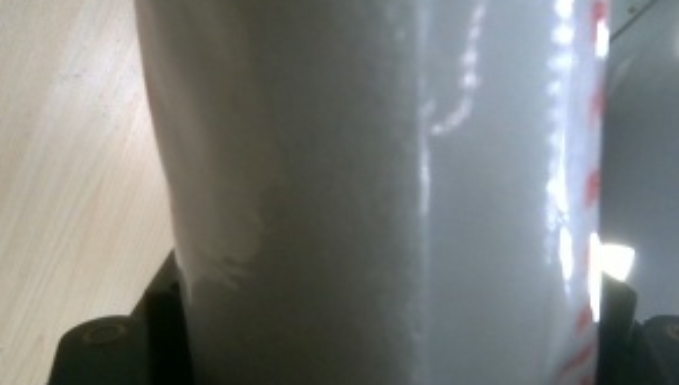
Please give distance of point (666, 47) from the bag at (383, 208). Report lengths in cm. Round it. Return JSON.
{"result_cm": 371}
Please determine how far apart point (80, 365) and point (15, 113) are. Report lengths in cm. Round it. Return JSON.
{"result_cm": 19}
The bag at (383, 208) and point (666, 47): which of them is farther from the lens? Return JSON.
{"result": "point (666, 47)"}
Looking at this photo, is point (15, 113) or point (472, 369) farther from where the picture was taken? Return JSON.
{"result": "point (15, 113)"}
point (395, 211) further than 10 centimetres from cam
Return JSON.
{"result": false}
